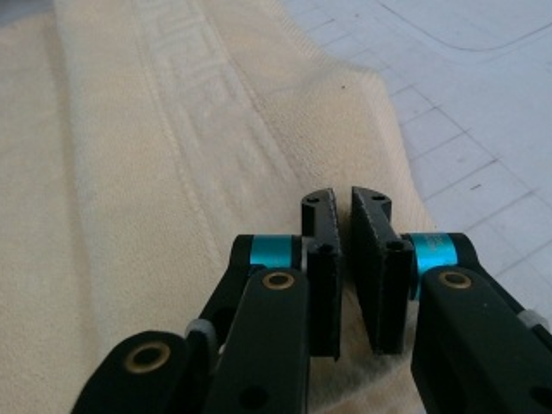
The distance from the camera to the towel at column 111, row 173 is 8 in.
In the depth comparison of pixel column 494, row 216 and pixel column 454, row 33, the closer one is pixel column 494, row 216.
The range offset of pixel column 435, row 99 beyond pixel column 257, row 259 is 4 in.
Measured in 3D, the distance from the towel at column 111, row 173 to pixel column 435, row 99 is 6 in.
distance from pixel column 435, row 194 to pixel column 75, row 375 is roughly 6 in
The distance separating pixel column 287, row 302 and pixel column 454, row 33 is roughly 8 in.
